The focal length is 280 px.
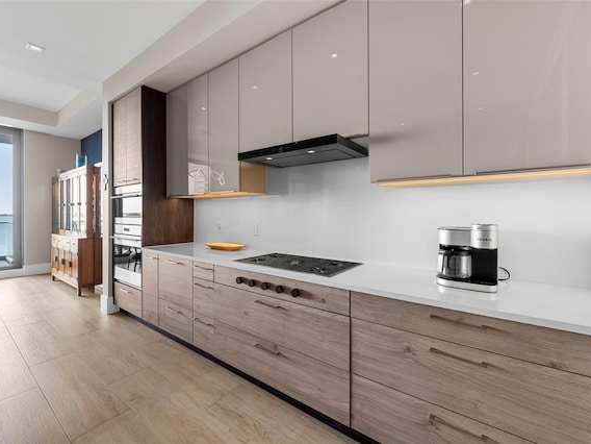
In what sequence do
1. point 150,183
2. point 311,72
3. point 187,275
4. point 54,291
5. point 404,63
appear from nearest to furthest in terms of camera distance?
point 404,63 < point 311,72 < point 187,275 < point 150,183 < point 54,291

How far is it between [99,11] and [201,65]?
83 centimetres

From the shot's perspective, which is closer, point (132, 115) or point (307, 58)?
point (307, 58)

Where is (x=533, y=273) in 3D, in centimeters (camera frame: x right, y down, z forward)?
(124, 27, 140)

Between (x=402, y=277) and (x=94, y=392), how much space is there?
7.09 feet

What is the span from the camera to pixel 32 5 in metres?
2.24

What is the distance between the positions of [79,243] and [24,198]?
7.88 feet

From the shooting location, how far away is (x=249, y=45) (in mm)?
2216

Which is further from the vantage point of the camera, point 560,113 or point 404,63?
point 404,63

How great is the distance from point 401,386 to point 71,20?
3615 mm

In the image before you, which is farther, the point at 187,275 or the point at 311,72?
the point at 187,275

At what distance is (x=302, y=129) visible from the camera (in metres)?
1.91

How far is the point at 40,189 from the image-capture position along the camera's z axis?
18.5 ft

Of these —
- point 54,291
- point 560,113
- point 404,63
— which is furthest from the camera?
point 54,291

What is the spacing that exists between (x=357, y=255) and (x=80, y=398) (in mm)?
2074

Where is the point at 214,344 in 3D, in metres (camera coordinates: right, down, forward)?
(-0.63, 0.95, 2.17)

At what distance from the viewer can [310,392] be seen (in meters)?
1.59

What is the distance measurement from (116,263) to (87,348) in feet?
3.69

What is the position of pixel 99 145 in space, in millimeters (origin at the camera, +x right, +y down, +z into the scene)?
(-3773, -1475, 5428)

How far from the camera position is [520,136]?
1.18 m

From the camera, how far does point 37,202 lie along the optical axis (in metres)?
5.60

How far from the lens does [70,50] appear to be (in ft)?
9.20

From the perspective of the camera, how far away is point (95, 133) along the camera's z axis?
5.58 metres
